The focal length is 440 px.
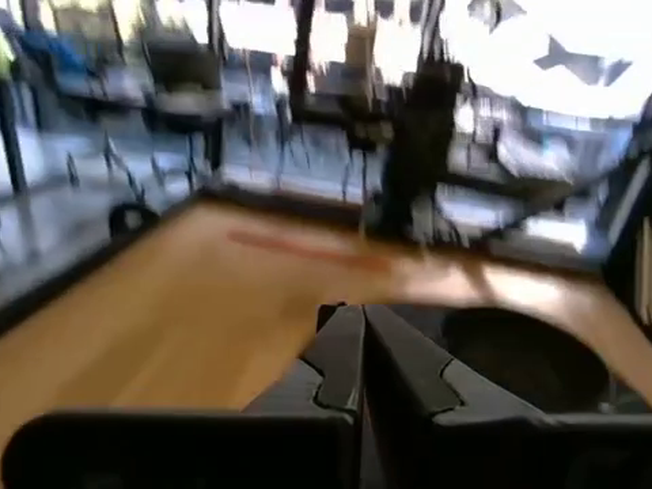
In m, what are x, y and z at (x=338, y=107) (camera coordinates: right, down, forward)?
(0.030, -0.330, 1.068)

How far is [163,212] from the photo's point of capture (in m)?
0.694

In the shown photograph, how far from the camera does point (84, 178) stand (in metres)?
2.869

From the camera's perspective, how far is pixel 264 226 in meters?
0.758

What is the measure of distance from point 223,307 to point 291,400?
1.581ft

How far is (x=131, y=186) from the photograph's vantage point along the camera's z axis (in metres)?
2.857

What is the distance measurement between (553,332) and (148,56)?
2158 mm

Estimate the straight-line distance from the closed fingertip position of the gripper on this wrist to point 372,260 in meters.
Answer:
0.592

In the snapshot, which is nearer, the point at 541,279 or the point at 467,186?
the point at 541,279

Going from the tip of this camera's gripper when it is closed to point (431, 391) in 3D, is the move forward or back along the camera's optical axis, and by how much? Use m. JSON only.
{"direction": "back", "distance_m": 0.047}

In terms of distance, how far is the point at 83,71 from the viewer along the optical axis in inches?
84.40

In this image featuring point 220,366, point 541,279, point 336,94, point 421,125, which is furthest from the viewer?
point 336,94

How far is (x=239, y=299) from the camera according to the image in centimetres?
54.4

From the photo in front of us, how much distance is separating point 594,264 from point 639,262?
3.60 inches

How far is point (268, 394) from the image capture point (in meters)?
0.063

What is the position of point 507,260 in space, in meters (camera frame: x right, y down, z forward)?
(0.312, 0.027, 0.770)

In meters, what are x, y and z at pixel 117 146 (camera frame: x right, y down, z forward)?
(-1.616, -0.762, 3.327)

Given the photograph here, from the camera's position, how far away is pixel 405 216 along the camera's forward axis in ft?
2.532

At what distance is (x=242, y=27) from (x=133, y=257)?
9.330 ft

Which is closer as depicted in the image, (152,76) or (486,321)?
(486,321)

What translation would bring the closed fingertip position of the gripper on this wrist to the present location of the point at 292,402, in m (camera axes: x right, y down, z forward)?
(-0.010, 0.002, -0.050)

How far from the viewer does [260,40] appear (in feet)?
9.853

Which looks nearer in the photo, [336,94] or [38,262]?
[336,94]

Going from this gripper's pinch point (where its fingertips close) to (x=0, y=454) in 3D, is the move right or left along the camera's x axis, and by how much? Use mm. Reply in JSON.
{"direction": "left", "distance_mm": 247}

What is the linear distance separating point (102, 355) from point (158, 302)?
0.103 meters

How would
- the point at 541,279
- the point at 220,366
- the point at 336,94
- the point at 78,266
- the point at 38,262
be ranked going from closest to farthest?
the point at 220,366 → the point at 78,266 → the point at 541,279 → the point at 336,94 → the point at 38,262

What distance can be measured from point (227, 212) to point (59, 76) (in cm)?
183.4
